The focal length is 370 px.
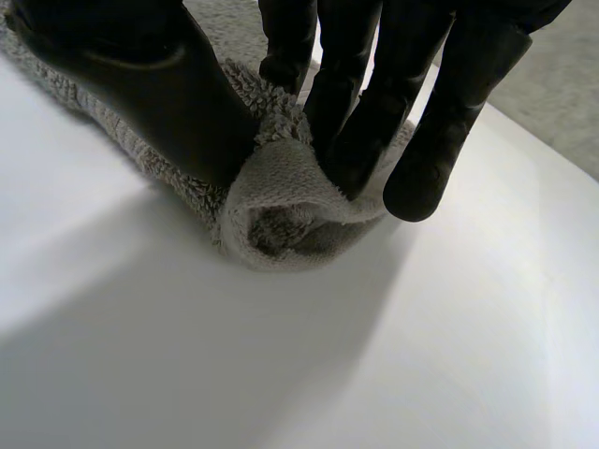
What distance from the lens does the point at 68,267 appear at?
0.11 meters

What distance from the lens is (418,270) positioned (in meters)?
0.17

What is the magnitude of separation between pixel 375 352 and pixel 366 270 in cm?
3.4

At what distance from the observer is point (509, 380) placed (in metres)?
0.15

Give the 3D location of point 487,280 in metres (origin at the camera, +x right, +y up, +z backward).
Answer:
(0.101, -0.031, -0.193)

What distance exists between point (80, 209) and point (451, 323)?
149 millimetres

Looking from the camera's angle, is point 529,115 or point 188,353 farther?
point 529,115

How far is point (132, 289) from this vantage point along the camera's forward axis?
110 millimetres

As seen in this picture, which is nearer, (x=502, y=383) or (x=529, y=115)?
(x=502, y=383)

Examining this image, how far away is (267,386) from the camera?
0.11 m

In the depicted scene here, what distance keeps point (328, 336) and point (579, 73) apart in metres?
0.57

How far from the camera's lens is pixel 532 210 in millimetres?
297

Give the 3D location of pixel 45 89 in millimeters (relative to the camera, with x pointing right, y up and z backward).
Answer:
(-92, 49, -135)

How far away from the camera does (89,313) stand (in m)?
0.10

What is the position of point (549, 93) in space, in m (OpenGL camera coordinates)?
(0.361, 0.183, -0.519)

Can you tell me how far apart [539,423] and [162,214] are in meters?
0.17

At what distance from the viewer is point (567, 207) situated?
14.12 inches

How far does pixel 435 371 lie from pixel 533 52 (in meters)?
0.55

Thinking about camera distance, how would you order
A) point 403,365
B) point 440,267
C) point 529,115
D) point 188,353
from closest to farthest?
1. point 188,353
2. point 403,365
3. point 440,267
4. point 529,115

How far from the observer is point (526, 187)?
0.33 metres

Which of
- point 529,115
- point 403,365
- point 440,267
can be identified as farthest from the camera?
point 529,115

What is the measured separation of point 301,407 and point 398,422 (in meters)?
0.04

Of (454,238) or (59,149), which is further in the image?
(454,238)
